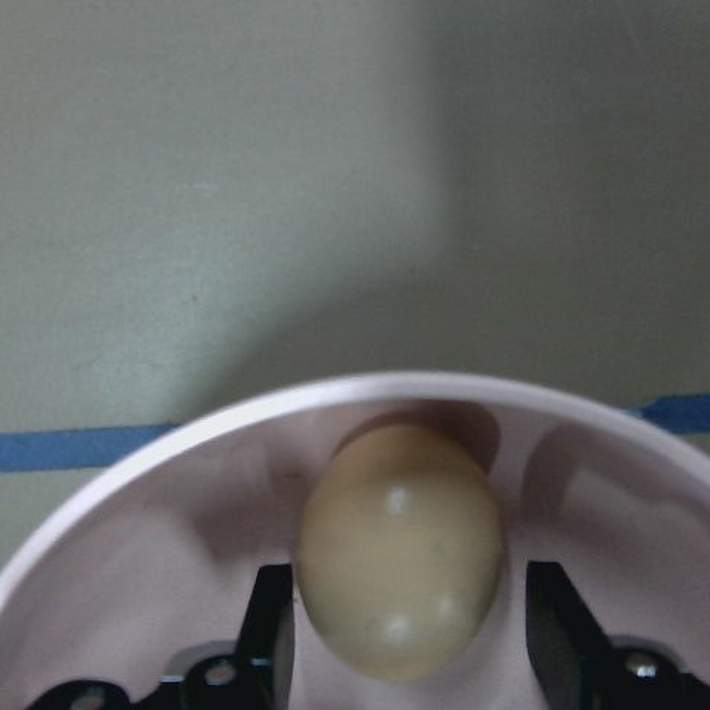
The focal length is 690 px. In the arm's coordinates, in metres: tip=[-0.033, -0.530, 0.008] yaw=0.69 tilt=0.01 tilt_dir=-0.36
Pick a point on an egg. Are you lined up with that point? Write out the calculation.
Egg: at (398, 555)
Going straight down, the gripper lands at: (407, 603)
Gap right in the picture: about -0.003 m
Gap up in the picture: about 0.020 m
Picture right, in the arm's axes = (cos(yaw), sin(yaw)) = (cos(0.69), sin(0.69)) = (0.771, 0.637)
Picture up, in the arm's axes = (-sin(yaw), cos(yaw)) = (-0.637, 0.771)
Move = gap right * picture right + gap up * picture up = -0.003 * (0.771, 0.637) + 0.020 * (-0.637, 0.771) = (-0.015, 0.014) m
Goal = tip + move = (-0.033, -0.530) + (-0.015, 0.014) = (-0.048, -0.516) m
Length of the move = sqrt((-0.015)^2 + 0.014^2) = 0.021 m
Lined up (within 0.02 m)? 0.021 >= 0.02, so no
